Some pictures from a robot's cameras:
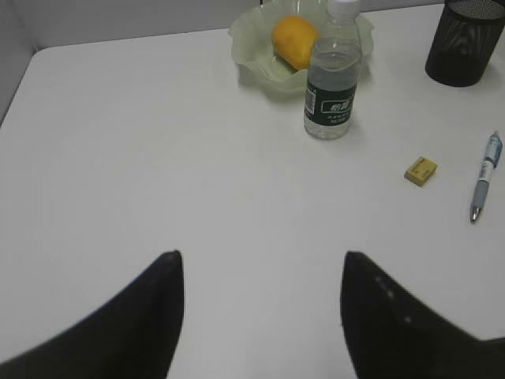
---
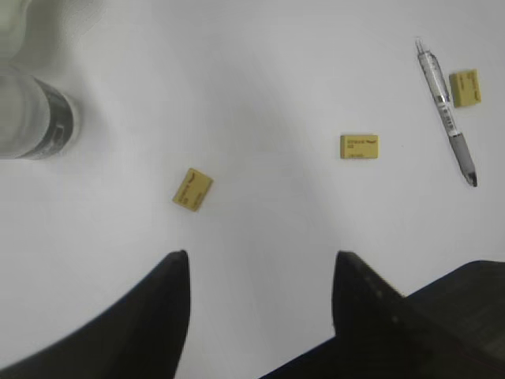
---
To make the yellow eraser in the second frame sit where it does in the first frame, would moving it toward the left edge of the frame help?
no
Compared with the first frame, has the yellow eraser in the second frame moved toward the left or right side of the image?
left
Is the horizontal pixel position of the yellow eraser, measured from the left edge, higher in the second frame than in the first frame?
no
